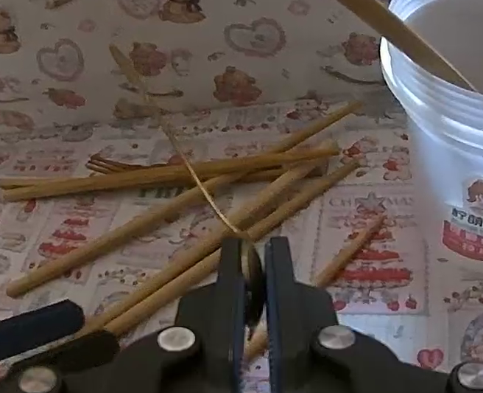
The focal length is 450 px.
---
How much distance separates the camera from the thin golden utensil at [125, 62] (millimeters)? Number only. 276
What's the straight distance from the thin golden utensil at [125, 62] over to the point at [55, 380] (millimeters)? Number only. 240
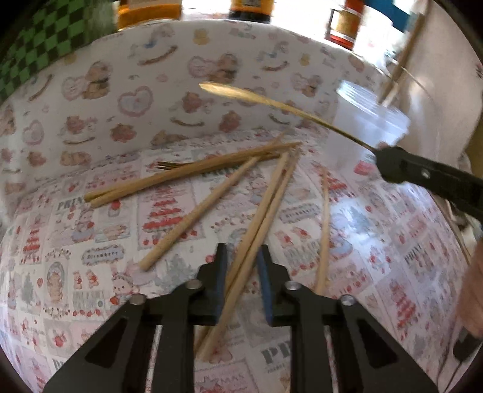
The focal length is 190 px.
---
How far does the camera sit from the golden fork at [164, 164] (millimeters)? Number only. 180
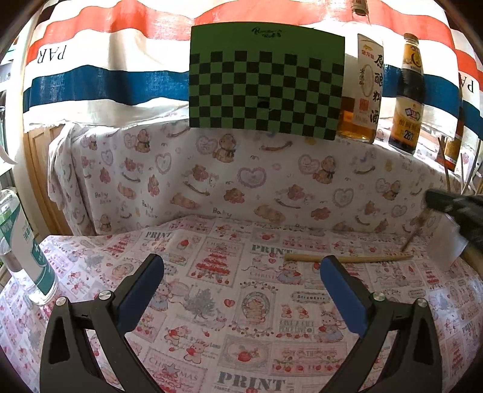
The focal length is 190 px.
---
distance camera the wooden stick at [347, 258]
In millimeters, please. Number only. 216
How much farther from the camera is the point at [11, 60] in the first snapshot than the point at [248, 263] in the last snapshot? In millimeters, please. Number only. 65
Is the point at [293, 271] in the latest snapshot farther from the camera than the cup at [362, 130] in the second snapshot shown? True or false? true
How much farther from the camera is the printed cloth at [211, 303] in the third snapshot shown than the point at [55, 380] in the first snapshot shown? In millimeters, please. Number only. 94
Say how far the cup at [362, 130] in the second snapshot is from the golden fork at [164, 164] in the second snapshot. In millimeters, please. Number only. 212
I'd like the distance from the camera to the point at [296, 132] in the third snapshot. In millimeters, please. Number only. 193
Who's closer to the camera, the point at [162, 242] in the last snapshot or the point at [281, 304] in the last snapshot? point at [281, 304] in the last snapshot
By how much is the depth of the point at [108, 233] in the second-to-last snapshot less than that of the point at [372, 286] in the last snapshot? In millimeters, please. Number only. 45
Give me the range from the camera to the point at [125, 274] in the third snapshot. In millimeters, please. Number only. 190
